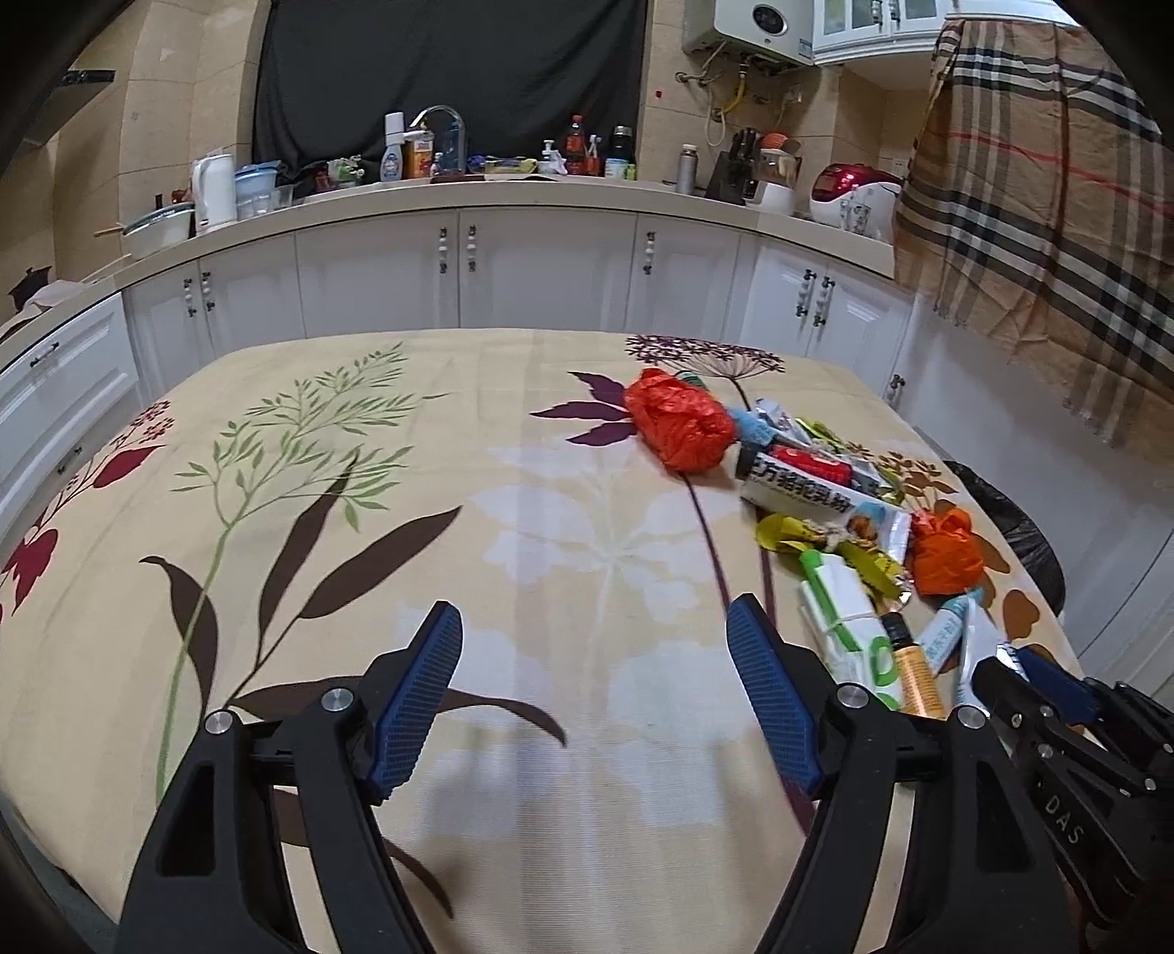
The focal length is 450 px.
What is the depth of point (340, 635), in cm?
15.0
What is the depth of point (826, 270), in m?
0.809
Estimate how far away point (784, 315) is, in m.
0.995
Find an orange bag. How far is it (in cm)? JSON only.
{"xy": [682, 422], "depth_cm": 24.0}
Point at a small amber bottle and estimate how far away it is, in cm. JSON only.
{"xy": [919, 687], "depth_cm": 12.7}
